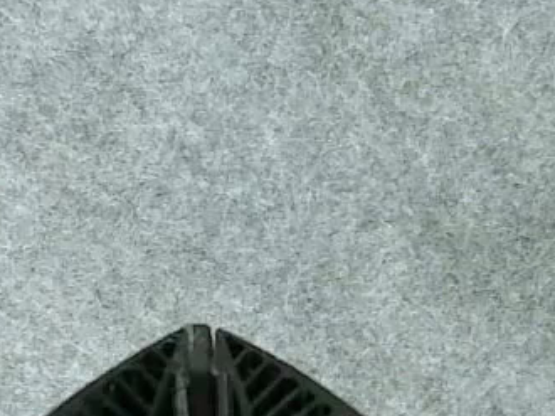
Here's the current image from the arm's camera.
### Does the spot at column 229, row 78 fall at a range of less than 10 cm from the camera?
no

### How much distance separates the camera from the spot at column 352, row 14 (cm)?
23.8 cm from the camera.

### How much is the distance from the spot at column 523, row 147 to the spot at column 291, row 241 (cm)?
Just about 7.8 cm.

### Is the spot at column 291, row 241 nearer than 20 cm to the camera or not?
no

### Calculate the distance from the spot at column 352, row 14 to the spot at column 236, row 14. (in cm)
roughly 3.6 cm

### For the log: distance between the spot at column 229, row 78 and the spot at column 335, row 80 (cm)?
About 3.3 cm.

